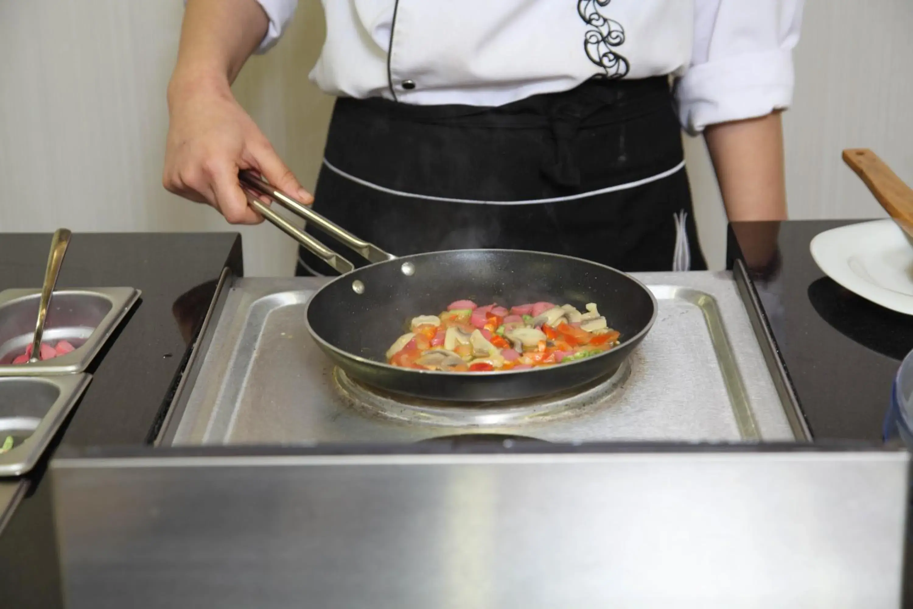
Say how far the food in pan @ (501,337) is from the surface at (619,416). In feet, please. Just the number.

0.5

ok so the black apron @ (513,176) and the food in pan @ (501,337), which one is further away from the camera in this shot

black apron

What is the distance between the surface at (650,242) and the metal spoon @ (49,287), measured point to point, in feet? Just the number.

2.2

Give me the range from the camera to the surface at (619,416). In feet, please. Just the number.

3.6

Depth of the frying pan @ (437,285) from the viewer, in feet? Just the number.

4.2

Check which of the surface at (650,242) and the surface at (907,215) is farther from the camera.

surface at (650,242)

